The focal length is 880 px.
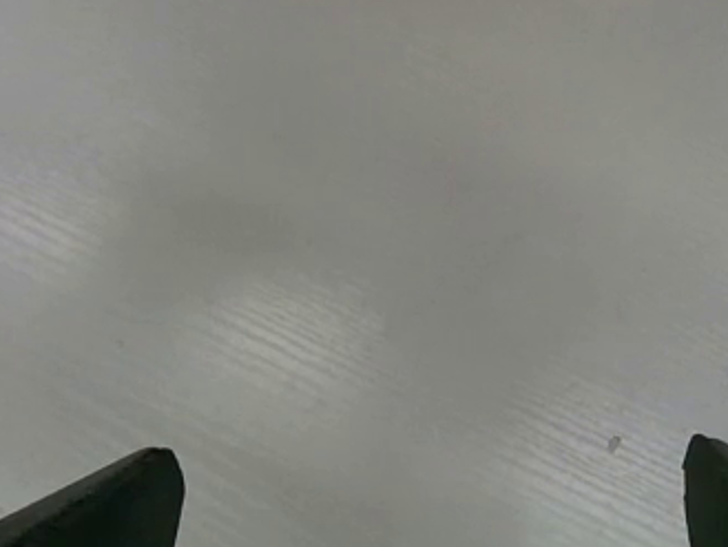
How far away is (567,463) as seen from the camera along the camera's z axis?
29.3 centimetres

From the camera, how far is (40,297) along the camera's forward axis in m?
0.33

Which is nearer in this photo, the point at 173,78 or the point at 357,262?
the point at 357,262

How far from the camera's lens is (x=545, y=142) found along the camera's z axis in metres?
0.33

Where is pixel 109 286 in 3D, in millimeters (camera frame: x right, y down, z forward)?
(-91, 5, 326)

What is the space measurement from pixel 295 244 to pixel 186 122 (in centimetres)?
6.3

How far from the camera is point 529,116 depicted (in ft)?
1.08

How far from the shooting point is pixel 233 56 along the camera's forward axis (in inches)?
13.61

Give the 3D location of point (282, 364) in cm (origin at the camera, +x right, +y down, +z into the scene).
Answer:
(-2.8, 3.2, 31.3)

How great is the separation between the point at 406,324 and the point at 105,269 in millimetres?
111

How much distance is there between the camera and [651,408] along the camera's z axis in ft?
0.97

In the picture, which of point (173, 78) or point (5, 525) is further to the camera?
point (173, 78)

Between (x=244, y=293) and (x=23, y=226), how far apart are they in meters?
0.09

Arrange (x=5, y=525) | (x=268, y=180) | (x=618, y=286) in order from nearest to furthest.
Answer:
(x=5, y=525)
(x=618, y=286)
(x=268, y=180)

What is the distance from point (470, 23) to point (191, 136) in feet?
0.37

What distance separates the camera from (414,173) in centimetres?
32.6

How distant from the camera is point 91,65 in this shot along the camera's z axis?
350 mm

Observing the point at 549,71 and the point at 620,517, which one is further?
the point at 549,71

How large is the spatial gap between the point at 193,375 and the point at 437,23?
160mm

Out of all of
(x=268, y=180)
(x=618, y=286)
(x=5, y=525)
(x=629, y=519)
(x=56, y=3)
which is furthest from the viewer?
(x=56, y=3)

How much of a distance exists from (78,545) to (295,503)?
193 mm

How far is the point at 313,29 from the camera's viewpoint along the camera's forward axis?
346 mm

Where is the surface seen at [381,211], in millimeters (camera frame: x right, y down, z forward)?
(7, -22, 324)
